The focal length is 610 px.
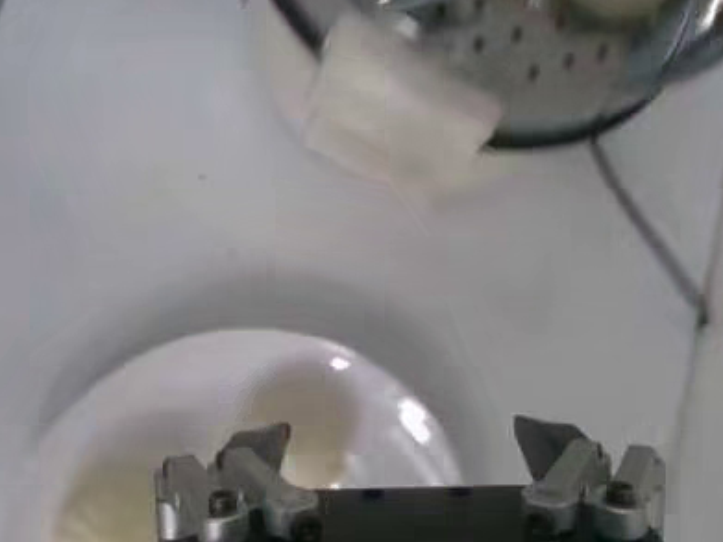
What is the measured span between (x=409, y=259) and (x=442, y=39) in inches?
7.14

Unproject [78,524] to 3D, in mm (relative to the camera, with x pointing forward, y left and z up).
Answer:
(393, 183, -164)

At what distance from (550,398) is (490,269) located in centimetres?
11.6

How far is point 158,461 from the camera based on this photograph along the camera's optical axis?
413 millimetres

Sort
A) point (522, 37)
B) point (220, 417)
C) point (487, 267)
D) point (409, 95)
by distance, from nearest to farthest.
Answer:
point (409, 95) → point (522, 37) → point (220, 417) → point (487, 267)

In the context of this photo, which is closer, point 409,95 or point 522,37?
point 409,95

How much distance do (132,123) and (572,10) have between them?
305mm

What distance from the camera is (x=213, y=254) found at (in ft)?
1.469

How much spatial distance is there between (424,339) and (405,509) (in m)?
0.315

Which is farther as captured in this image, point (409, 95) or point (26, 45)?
point (26, 45)

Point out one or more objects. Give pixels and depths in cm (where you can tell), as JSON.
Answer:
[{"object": "steamer", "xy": [404, 111], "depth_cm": 27.7}, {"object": "power cord", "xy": [646, 230]}, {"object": "plate", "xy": [219, 433]}]

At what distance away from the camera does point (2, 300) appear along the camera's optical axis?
415 millimetres

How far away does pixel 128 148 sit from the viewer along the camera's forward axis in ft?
1.462

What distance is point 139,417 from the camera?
0.411 meters

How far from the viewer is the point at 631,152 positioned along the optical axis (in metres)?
0.530

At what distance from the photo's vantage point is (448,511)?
15.8 centimetres

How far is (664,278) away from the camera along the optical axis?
1.707 feet

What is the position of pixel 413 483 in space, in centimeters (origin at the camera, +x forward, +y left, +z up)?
(44.3, -3.9, -15.8)
